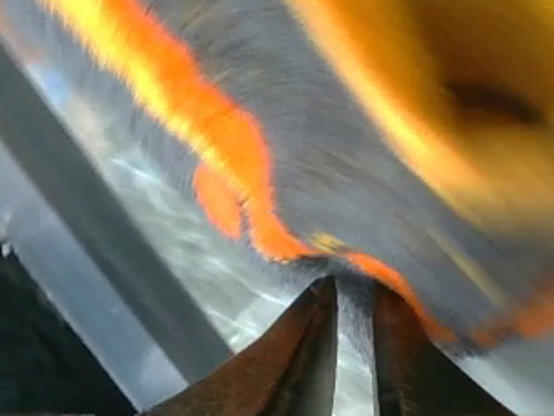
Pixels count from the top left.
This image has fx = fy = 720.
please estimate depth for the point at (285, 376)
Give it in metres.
About 0.105 meters from the camera.
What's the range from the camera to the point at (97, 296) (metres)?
The depth is 0.499 meters.
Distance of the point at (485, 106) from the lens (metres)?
Estimated at 0.106 meters.
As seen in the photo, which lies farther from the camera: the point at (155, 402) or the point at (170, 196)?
I think the point at (170, 196).
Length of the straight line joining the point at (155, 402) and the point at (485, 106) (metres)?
Straight line: 0.063 meters.
